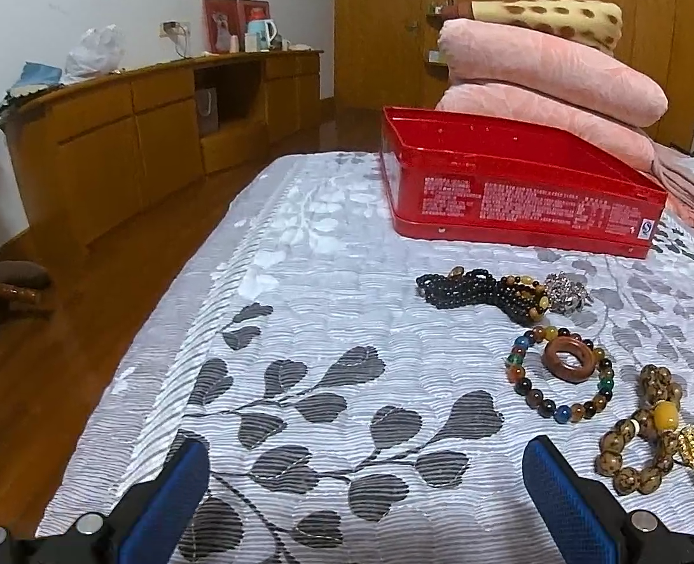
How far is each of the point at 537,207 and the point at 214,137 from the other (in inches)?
72.07

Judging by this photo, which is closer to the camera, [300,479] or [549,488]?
[549,488]

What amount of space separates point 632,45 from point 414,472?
12.163 ft

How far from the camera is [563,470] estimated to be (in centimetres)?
8.0

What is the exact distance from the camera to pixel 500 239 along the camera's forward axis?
0.283 metres

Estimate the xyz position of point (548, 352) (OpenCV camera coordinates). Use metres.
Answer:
(0.101, 0.033, 0.175)

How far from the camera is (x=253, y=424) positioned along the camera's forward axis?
0.483 feet

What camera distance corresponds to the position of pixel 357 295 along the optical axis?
0.223 metres

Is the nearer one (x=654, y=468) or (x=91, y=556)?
(x=91, y=556)

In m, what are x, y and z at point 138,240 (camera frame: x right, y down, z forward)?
(-0.814, -0.179, 1.371)

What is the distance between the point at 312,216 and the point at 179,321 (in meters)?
0.147

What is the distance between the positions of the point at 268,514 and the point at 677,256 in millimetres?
421

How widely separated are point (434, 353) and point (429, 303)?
0.041 metres

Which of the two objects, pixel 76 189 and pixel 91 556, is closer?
pixel 91 556

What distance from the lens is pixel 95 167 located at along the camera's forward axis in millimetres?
1207

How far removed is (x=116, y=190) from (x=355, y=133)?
1819mm

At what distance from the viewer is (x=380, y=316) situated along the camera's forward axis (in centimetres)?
20.8

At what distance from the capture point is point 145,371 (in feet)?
0.558

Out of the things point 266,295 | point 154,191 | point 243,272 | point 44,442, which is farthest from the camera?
point 154,191

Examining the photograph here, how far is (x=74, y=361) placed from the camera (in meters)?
0.869

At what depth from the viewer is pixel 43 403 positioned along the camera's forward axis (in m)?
0.748

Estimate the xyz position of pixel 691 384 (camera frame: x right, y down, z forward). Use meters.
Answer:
(0.203, 0.053, 0.158)

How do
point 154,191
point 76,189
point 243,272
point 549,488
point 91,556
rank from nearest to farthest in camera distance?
point 91,556
point 549,488
point 243,272
point 76,189
point 154,191
